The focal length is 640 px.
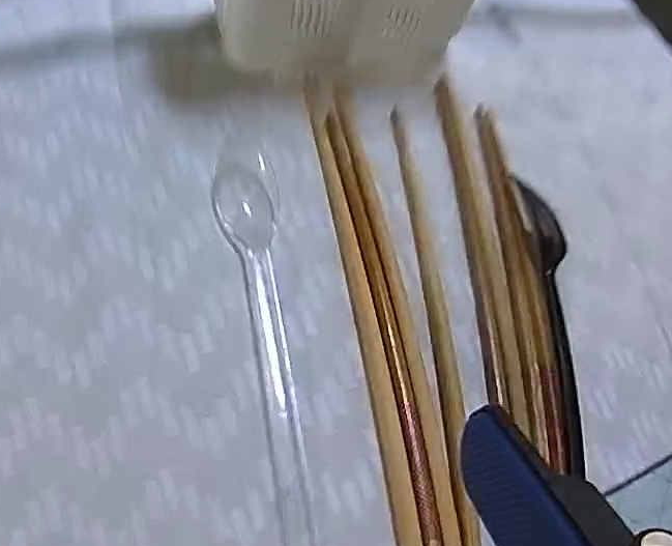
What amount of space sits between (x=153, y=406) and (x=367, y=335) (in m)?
0.088

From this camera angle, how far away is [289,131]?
0.989 ft

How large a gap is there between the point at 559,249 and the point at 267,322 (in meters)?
0.146

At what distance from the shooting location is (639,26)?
45.0 centimetres

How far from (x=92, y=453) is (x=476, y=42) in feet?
1.040

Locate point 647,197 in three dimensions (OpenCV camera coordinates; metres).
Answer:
(0.187, -0.041, 0.344)

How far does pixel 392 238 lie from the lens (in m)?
0.286

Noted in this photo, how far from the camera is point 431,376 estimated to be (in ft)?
0.843

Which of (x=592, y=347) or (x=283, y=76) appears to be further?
(x=283, y=76)

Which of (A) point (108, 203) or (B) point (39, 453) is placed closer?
(B) point (39, 453)

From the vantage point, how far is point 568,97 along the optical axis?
0.370 meters

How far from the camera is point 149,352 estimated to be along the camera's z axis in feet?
0.760

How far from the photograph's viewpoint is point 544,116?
1.161 feet

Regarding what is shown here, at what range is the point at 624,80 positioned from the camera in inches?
15.71

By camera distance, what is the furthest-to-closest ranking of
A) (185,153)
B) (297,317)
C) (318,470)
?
1. (185,153)
2. (297,317)
3. (318,470)

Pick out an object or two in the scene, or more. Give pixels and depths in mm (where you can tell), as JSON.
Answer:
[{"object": "table", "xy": [15, 282], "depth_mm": 230}, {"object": "black spoon", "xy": [547, 232], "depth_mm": 297}, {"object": "clear plastic spoon", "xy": [268, 324]}]

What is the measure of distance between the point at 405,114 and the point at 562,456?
0.607 ft

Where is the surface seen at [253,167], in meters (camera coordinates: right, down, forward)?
(-0.037, -0.048, 0.285)
